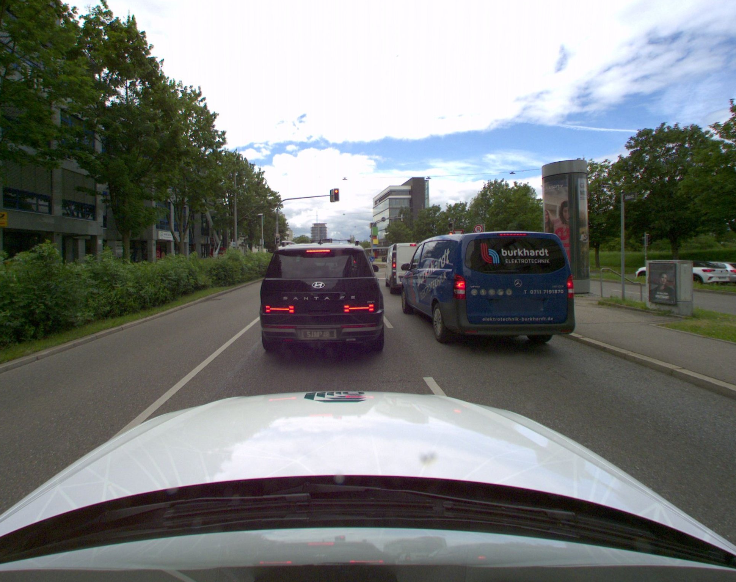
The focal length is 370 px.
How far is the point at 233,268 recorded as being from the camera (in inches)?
691

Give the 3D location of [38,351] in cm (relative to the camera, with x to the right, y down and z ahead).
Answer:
(-558, 103, 580)

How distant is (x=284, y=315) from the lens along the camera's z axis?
502cm

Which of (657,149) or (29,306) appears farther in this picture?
(657,149)

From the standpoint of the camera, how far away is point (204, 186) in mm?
25275

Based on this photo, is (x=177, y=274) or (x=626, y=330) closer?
(x=626, y=330)

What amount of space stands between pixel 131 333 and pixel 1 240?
8.43 meters

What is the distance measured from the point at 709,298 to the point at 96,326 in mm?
23877

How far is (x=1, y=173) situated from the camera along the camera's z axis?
10908 millimetres

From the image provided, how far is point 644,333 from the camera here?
6.93m

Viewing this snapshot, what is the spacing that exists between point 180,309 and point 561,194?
45.5ft

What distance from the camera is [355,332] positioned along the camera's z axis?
5.07 m

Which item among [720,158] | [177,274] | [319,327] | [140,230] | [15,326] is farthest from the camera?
[720,158]

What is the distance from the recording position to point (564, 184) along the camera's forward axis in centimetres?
1388

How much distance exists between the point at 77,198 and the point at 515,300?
2536 cm

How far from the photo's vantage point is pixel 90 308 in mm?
7787

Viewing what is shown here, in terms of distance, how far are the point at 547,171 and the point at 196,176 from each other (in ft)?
71.3

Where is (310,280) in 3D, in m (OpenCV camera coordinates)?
(-0.80, -0.15, 4.93)

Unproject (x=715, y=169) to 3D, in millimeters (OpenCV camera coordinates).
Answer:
(22464, -7933, 25895)

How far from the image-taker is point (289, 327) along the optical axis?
16.4ft

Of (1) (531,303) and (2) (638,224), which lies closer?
(1) (531,303)

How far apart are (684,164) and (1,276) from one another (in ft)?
140

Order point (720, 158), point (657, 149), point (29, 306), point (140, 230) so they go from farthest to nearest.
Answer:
point (657, 149) > point (720, 158) > point (140, 230) > point (29, 306)
